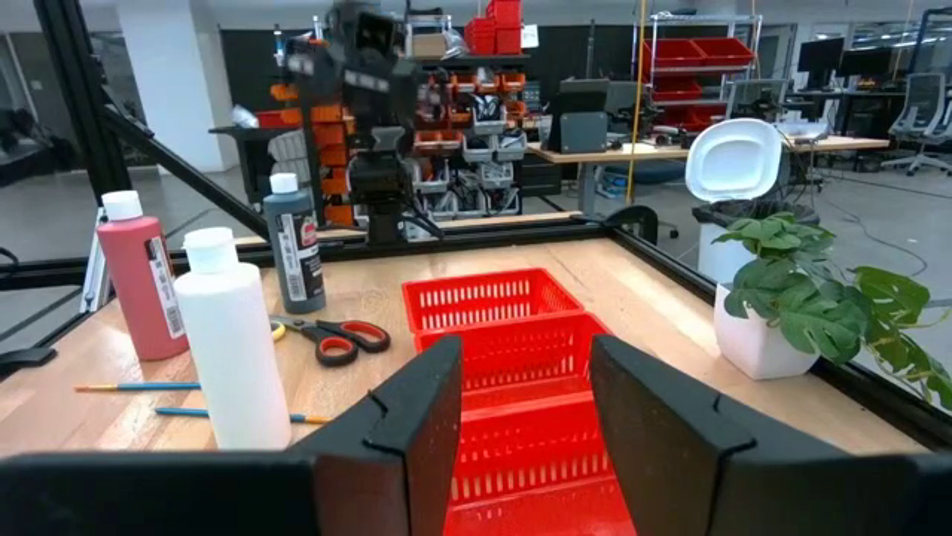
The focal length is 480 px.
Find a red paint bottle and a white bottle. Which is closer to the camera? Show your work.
Red paint bottle: at (130, 235), depth ~ 43.2 cm
White bottle: at (219, 292), depth ~ 28.8 cm
Comparison: 28.8 < 43.2
Answer: white bottle
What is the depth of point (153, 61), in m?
3.86
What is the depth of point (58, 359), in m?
0.48
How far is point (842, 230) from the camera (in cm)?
331.8
